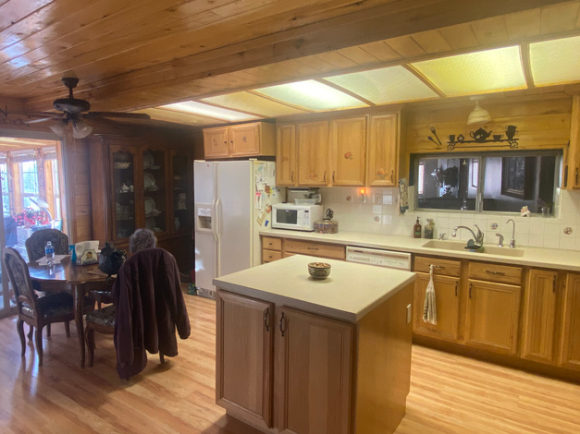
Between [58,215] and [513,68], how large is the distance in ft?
15.7

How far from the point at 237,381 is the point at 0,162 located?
348 centimetres

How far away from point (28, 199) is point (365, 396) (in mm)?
4433

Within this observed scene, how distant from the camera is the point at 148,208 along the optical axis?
5.22 meters

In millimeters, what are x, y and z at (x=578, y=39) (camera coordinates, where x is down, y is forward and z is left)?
(-872, 2020, -1394)

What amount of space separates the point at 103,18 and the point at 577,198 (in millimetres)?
3838

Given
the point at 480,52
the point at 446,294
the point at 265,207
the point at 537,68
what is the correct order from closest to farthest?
1. the point at 480,52
2. the point at 537,68
3. the point at 446,294
4. the point at 265,207

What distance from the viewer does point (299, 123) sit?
178 inches

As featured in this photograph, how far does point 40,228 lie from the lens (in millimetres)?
4253

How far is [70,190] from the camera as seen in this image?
444 centimetres

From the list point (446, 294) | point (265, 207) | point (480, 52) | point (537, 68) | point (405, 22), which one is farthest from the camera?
point (265, 207)

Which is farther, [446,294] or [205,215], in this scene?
[205,215]

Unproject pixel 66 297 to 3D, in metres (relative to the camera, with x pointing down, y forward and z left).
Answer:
(0.72, 3.30, 2.01)

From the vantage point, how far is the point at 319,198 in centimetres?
468

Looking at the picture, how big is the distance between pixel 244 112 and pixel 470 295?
8.92 feet

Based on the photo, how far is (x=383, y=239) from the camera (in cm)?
406

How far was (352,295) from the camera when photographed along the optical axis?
2.10 meters

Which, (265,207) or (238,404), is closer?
(238,404)

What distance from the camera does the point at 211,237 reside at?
4.85 m

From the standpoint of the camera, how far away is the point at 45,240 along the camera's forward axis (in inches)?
146

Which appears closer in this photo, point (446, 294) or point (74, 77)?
point (74, 77)

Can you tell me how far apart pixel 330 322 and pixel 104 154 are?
3850mm

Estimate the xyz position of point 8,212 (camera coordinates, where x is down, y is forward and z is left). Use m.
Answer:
(-0.05, 4.04, 3.15)
